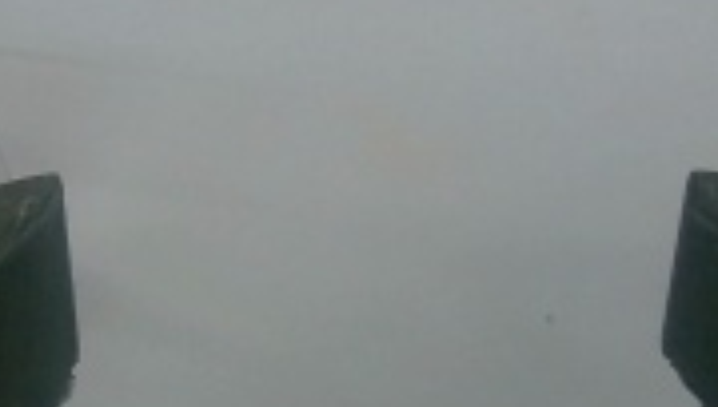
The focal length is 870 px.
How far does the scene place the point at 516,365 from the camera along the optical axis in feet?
0.633

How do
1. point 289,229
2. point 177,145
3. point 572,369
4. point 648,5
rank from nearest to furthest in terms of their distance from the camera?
point 572,369
point 289,229
point 177,145
point 648,5

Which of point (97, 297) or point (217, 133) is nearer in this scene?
point (97, 297)

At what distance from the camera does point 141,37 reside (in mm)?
276

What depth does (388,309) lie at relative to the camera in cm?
20.4

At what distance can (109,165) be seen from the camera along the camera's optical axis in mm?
238

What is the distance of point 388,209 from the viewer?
0.225m

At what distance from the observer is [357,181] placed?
0.231 m

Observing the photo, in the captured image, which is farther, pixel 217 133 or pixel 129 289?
pixel 217 133

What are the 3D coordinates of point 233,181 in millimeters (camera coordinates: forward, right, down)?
(233, -34, -6)

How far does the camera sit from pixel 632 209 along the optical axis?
222 mm

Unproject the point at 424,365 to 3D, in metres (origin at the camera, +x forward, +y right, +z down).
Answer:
(0.194, 0.014, 0.036)

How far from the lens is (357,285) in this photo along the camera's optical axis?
0.209 m

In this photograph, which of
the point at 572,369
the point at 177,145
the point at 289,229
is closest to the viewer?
the point at 572,369

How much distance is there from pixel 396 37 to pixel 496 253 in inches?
3.47

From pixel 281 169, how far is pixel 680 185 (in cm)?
10.4

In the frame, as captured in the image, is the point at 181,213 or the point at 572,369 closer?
the point at 572,369

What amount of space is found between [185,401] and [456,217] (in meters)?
0.082

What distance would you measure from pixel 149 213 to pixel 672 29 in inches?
6.50

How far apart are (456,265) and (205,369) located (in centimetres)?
6.5

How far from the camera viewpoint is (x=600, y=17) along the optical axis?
0.275 m

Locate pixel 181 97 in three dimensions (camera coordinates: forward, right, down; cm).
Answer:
(25.7, -5.3, -3.1)

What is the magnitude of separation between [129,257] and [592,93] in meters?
0.136
